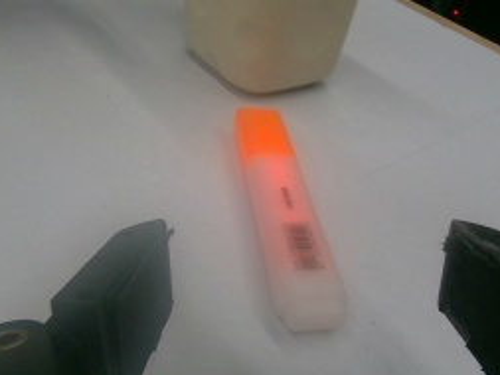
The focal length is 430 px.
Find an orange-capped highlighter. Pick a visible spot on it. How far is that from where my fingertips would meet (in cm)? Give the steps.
Where the fingertips would meet: pixel (306, 261), depth ≈ 11.2 cm
Orange-capped highlighter: pixel (303, 275), depth ≈ 14.6 cm
Forward = object depth − fingertip depth = 14.6 − 11.2 = 3.4 cm
Right of the fingertips ≈ 0.2 cm
Down from the fingertips ≈ 0.7 cm
Total distance = √(forward² + right² + down²) = √(3.4² + 0.2² + 0.7²) = 3.5 cm
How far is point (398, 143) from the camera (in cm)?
25.2
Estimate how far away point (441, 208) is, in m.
0.215
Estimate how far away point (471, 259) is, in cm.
8.7
